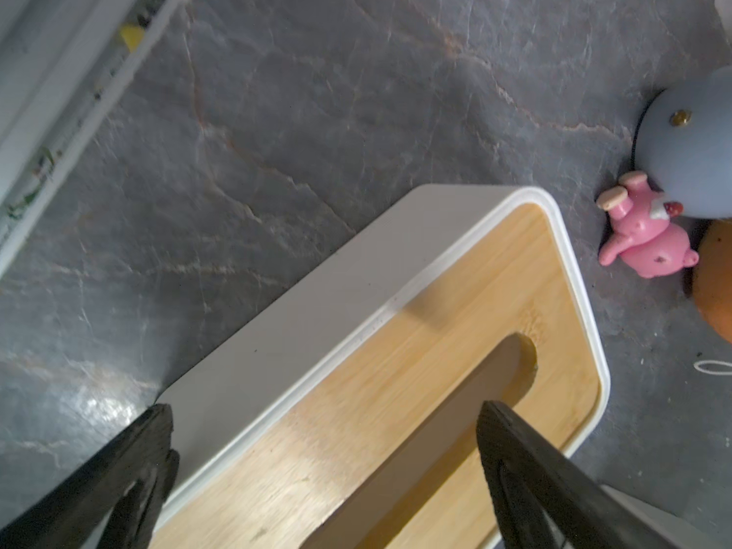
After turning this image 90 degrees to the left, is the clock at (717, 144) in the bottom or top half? Top
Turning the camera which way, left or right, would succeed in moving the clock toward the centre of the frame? Right
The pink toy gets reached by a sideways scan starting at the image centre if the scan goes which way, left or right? Right
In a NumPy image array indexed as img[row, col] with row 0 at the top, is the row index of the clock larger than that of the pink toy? No
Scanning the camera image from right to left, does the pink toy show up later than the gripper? No
